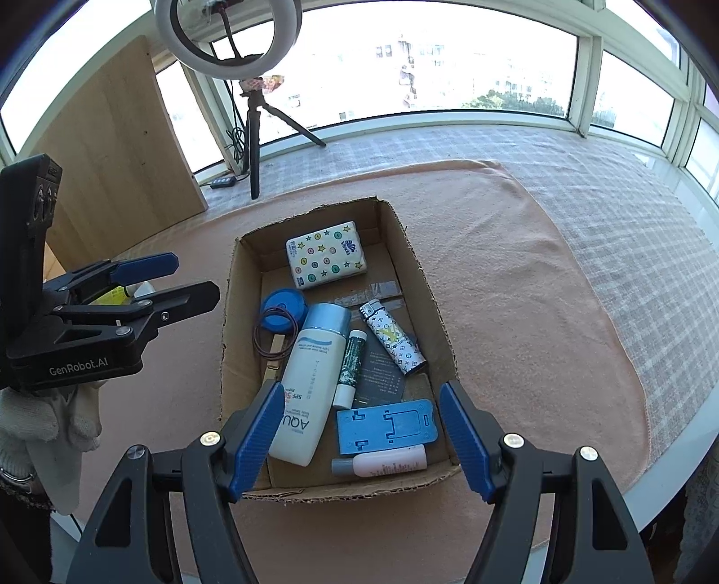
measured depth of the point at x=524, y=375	22 cm.
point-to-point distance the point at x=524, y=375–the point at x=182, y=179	60 cm.
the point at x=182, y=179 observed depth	39 cm.
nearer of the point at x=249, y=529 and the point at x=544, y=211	The point at x=249, y=529.
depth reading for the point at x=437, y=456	20 cm.
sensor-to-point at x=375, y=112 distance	50 cm.
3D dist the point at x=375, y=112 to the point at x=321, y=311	51 cm.
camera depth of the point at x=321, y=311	25 cm.
